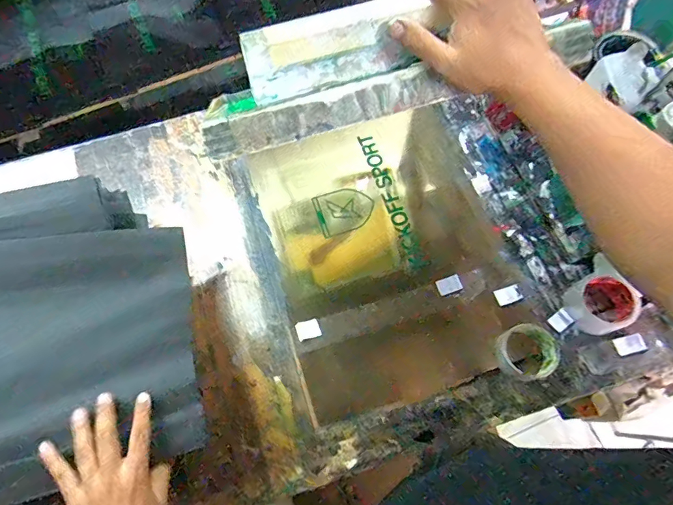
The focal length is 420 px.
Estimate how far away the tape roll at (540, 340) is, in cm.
67.5
